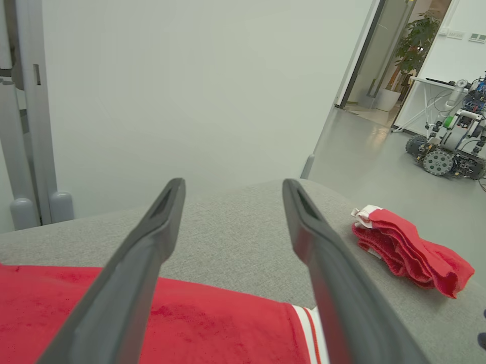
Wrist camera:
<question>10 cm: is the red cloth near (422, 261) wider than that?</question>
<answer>nope</answer>
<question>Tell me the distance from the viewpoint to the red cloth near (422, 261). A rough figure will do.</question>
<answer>about 29 cm</answer>
